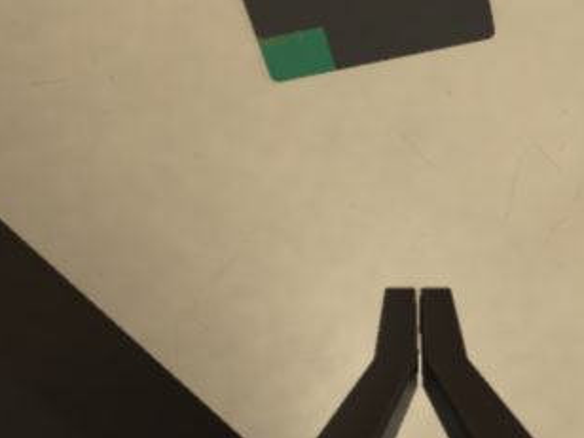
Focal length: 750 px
### Tell me the distance between the camera and the spot at (146,118). [millimetres] Roughly is fine.
302 millimeters

### Tell me the distance between the camera and the spot at (283,270). [millimetres] Roughly is fine.
346 millimeters

### Tell me the distance between the camera and the spot at (359,50). [millimetres] Roughly is fine.
270 millimeters

### Tell me the distance between the camera and the spot at (273,143). [millimetres] Roughly is fine.
302 millimeters

